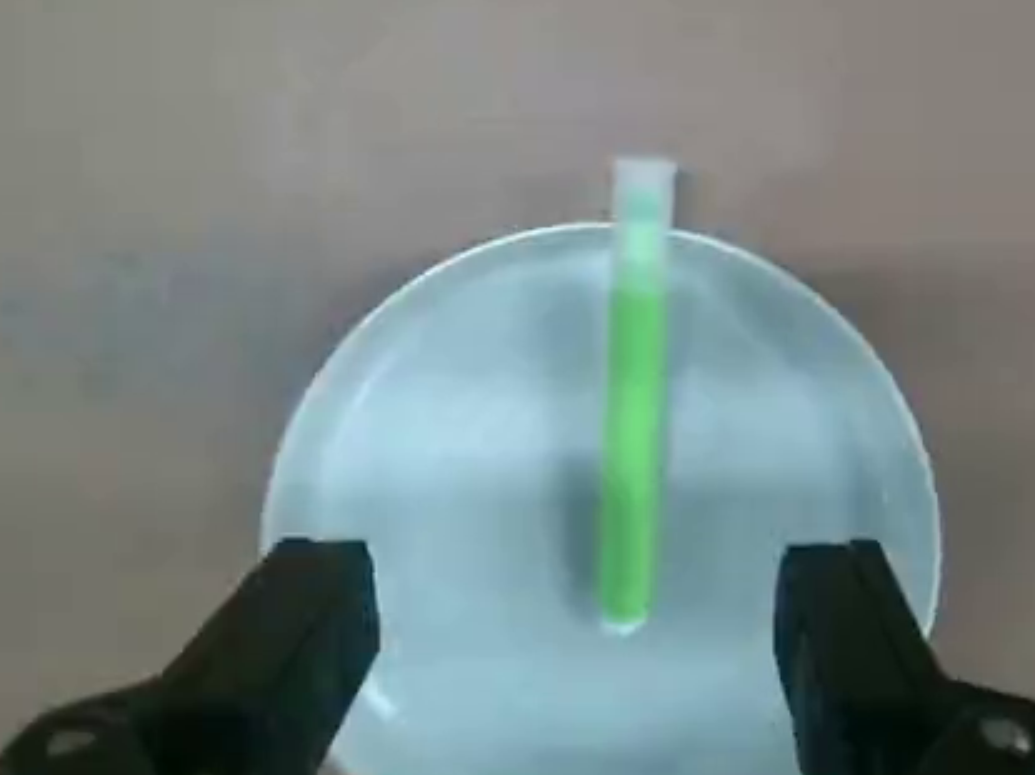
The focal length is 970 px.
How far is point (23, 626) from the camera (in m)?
0.278
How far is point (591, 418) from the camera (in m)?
0.279
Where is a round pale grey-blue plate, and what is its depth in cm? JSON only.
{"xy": [468, 518], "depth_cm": 27.7}
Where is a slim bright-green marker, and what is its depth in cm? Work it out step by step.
Position in the image: (638, 403)
Endpoints: (624, 634), (646, 159)
Size in the image = √((646 - 624)² + (634 - 159)²) = 476 px
Physical size ≈ 13.7 cm
Distance = focal length × physical size / size in the image = 970 × 13.7 / 476 = 27.9 cm
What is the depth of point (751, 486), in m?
0.281
